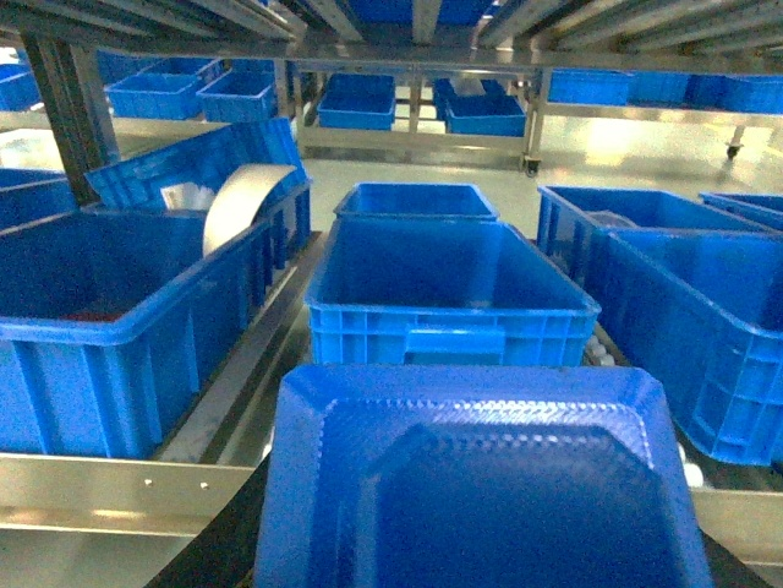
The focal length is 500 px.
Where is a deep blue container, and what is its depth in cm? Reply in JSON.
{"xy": [487, 293], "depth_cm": 92.5}
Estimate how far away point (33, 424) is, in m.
0.47
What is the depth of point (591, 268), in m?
0.92
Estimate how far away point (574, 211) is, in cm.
99.2
